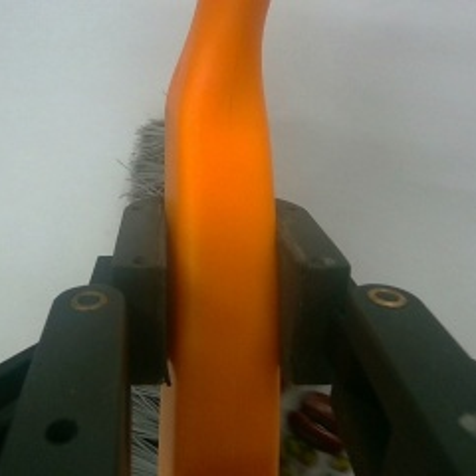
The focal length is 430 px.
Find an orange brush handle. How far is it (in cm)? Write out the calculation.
Location: (219, 417)
Edge pixels: (168, 236), (275, 238)
Span in the image = sqrt((275 - 168)^2 + (238 - 236)^2) = 107 px
Real span ≈ 2.2 cm
Depth = focal length * real span / span in the image = 430 * 2.2 / 107 = 8.8 cm
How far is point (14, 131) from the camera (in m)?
0.184
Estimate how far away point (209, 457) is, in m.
0.083
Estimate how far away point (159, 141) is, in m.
0.160
